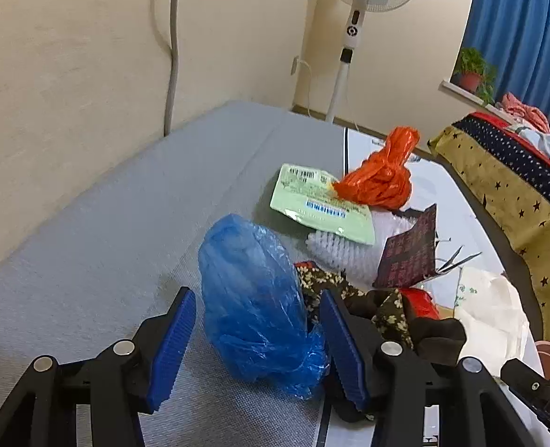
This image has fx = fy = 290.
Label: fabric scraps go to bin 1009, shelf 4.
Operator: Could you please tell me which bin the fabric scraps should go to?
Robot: The fabric scraps should go to bin 1009.
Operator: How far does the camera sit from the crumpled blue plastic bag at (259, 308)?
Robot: 12.5 cm
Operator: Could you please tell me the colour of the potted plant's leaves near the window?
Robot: The plant's leaves are green.
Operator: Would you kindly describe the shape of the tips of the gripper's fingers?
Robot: The fingertips are rounded and taper towards the end.
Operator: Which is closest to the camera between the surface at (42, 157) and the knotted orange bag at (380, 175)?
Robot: the surface at (42, 157)
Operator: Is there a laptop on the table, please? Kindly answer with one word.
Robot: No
